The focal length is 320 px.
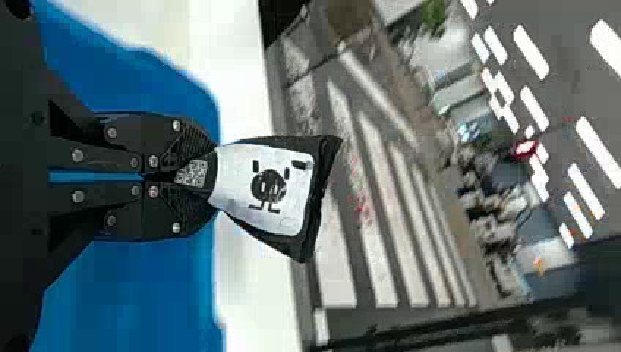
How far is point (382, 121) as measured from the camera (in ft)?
15.385

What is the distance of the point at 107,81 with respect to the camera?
25.1cm

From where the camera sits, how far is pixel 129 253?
0.815 ft

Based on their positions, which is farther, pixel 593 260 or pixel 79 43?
pixel 593 260

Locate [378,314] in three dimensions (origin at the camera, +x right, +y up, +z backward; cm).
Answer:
(45.1, -99.0, -224.2)

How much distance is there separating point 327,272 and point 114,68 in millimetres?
1813

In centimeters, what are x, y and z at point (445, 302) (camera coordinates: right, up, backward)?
(154.6, -151.1, -373.0)

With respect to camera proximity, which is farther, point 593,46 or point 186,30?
point 593,46

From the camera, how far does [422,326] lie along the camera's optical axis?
4.079 feet

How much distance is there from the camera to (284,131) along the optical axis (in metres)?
2.176

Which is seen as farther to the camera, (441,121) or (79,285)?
(441,121)

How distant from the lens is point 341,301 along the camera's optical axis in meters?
1.930

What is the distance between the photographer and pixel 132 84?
259 millimetres

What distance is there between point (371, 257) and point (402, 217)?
1247mm

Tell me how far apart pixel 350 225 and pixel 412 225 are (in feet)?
5.549

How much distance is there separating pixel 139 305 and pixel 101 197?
0.497 feet

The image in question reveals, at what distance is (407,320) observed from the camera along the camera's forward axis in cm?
263.0
